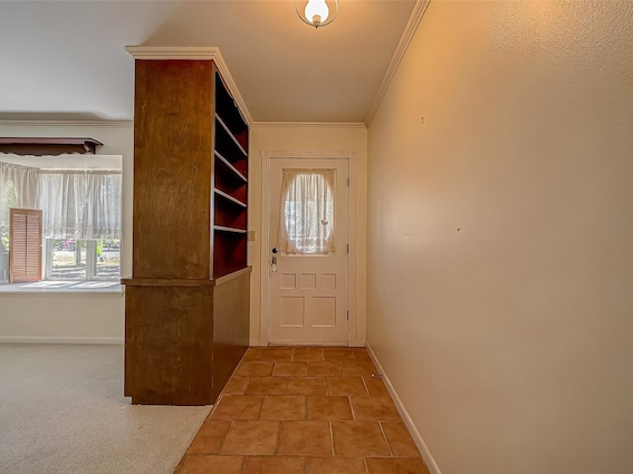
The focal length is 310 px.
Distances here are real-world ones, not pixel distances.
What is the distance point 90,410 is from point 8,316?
94.3 inches

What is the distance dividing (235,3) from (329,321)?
2925 mm

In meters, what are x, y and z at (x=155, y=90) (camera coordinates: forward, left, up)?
(2.20, 1.13, 1.03)

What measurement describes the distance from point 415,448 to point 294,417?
30.6 inches

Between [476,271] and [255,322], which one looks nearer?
[476,271]

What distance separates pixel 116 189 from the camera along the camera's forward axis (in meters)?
3.84

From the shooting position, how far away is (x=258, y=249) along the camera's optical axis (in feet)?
11.4

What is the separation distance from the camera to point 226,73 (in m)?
2.45

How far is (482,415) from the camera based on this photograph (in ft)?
3.55

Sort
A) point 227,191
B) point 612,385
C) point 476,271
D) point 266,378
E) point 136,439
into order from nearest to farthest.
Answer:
point 612,385 → point 476,271 → point 136,439 → point 266,378 → point 227,191

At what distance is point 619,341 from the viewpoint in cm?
60

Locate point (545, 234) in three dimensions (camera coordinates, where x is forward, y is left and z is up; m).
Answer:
(0.80, -0.60, 0.01)

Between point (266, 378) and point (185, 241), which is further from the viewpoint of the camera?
point (266, 378)

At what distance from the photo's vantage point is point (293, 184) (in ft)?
11.4

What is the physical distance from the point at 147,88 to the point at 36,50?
2.93 ft

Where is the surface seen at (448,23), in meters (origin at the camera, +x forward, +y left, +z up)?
(1.40, -0.60, 0.98)

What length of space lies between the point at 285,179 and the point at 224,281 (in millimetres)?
1518

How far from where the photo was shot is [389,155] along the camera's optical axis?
246 centimetres

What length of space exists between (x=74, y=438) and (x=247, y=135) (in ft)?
9.45

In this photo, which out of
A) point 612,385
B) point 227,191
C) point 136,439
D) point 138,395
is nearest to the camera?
point 612,385

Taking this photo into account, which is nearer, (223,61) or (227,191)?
(223,61)

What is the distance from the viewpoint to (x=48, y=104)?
3181 millimetres

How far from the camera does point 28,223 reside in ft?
12.8
